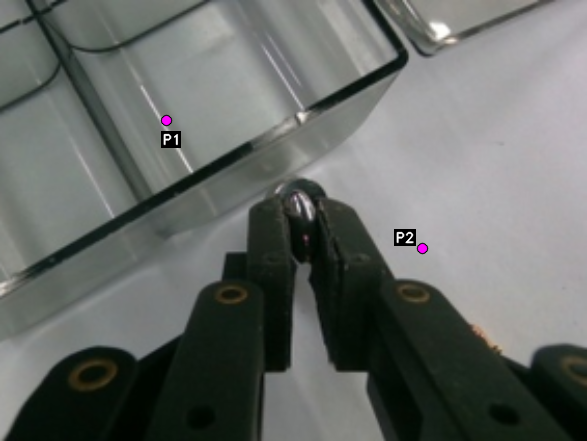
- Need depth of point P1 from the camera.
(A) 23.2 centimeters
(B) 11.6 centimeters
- (B) 11.6 centimeters
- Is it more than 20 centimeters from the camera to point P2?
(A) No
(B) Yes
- (A) No
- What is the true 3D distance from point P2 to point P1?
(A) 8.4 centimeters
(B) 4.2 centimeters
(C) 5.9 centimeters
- (A) 8.4 centimeters
